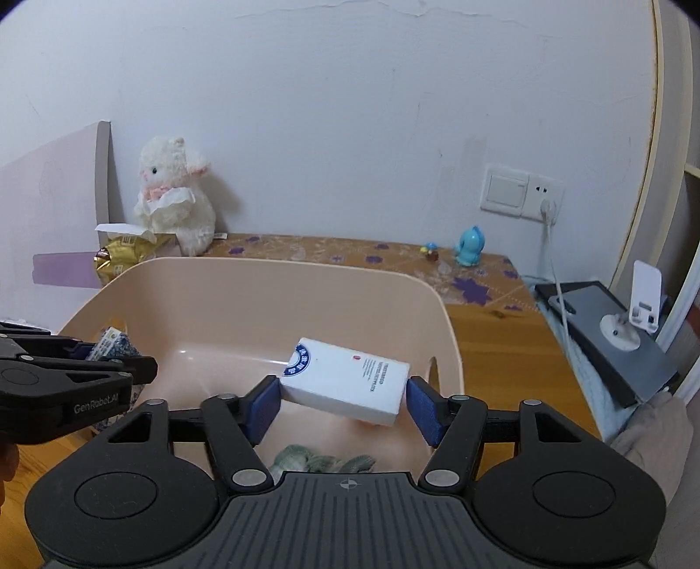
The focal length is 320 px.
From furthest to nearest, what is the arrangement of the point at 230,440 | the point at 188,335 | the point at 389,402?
1. the point at 188,335
2. the point at 389,402
3. the point at 230,440

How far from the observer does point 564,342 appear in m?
0.47

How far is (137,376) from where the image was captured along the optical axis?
0.17 m

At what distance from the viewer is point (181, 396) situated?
0.984 ft

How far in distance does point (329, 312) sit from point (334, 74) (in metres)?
0.43

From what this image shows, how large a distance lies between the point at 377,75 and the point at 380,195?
8.87 inches

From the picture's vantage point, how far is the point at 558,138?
1.501ft

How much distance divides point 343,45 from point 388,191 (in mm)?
284

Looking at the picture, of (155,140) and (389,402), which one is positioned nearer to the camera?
(389,402)

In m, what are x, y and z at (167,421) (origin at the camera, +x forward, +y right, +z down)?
(0.074, -0.048, 0.030)

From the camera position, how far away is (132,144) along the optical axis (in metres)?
0.53

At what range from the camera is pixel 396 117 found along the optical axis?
0.49 metres

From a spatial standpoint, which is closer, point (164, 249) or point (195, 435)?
point (195, 435)

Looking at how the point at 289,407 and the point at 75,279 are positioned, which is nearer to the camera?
the point at 289,407

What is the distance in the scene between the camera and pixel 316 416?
292mm

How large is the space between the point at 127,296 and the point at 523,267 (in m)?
0.69

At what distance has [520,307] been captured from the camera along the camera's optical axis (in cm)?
45.3

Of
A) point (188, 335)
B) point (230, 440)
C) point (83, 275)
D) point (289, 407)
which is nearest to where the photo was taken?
point (230, 440)

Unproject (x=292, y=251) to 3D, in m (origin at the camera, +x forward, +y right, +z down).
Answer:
(0.573, -0.099, -0.104)

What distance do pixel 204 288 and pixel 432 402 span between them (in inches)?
10.50

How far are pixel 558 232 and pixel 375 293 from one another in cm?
52.0

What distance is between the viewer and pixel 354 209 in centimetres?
59.3

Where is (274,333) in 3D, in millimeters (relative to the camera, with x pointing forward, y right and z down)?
(324, -73, 24)
